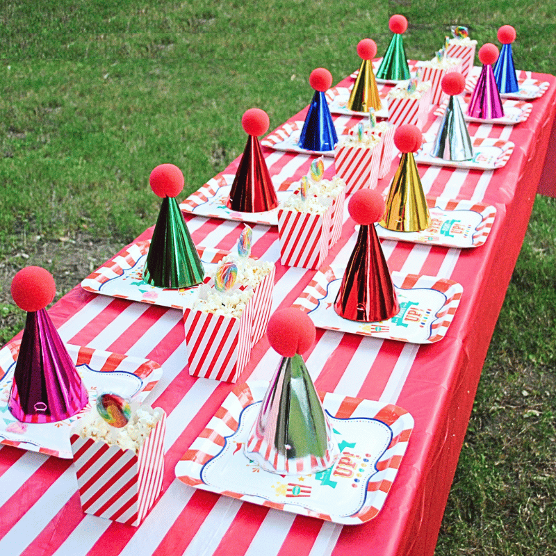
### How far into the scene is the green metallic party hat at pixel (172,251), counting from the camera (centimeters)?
149.5 centimeters

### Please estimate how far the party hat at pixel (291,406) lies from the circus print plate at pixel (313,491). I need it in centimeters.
9.2 centimeters

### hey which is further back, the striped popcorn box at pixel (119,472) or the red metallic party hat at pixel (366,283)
the red metallic party hat

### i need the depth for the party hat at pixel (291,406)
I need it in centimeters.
117.7 centimeters

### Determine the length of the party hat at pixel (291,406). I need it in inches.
7.0 inches

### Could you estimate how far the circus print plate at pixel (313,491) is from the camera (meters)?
1.161 meters

